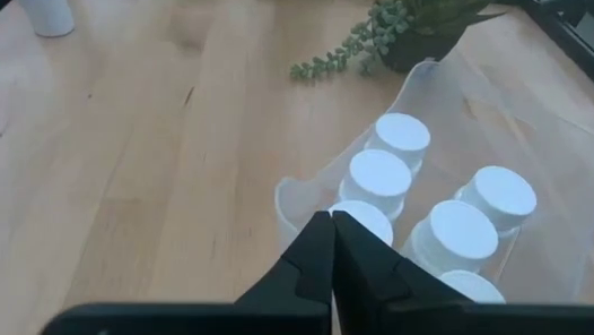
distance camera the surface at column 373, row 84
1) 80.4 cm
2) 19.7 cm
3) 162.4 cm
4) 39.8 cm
4)
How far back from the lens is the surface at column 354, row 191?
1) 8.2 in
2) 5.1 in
1)
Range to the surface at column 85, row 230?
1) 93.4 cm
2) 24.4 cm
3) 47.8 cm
2)
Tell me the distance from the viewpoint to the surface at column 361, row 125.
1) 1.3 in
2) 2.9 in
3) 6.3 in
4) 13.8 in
4)
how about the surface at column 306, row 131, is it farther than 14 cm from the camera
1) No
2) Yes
2)
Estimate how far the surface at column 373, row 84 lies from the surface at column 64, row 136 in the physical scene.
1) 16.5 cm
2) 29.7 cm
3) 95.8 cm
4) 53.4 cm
2)
